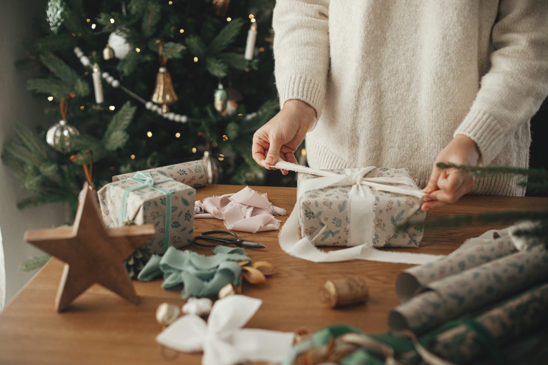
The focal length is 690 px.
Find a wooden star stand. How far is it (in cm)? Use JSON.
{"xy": [91, 252], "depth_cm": 102.5}
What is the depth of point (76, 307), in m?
1.030
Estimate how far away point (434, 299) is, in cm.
90.0
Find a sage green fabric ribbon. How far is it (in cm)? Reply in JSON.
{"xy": [196, 269], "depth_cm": 108.0}
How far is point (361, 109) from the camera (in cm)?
155.7
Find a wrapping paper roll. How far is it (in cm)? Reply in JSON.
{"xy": [455, 263], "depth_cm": 98.9}
